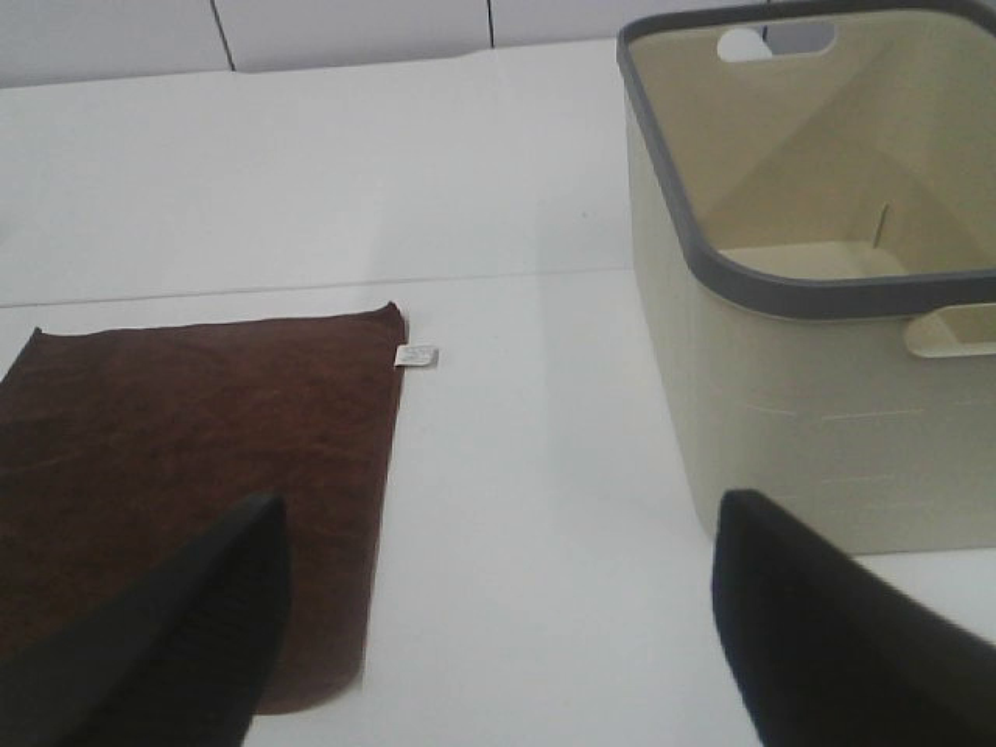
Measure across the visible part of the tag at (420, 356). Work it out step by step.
True size ≈ 3.1 cm
Edges: (396, 356), (436, 356)
Apparent size = 436 − 396 = 40 px
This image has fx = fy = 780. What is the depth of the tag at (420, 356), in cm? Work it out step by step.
Depth = focal length × true size / apparent size = 780 × 3.1 / 40 = 60.5 cm
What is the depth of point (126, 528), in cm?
48.7
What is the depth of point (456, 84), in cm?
94.4
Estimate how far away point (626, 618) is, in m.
0.424
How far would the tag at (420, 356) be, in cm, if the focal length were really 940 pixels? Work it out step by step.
Depth = focal length × true size / apparent size = 940 × 3.1 / 40 = 72.8 cm
